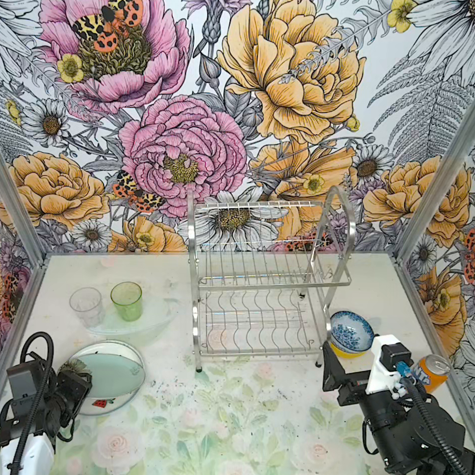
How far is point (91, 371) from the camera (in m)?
0.91
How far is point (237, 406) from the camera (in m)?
0.92
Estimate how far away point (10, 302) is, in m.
1.12
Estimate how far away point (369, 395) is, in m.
0.58
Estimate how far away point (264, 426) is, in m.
0.89
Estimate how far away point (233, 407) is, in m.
0.92
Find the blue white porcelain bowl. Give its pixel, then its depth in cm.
(349, 331), 100.6 cm
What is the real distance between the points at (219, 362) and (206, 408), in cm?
12.9
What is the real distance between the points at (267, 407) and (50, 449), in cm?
51.5
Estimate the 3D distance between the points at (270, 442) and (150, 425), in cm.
27.9
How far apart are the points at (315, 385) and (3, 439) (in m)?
0.69
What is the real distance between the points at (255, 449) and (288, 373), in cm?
21.9
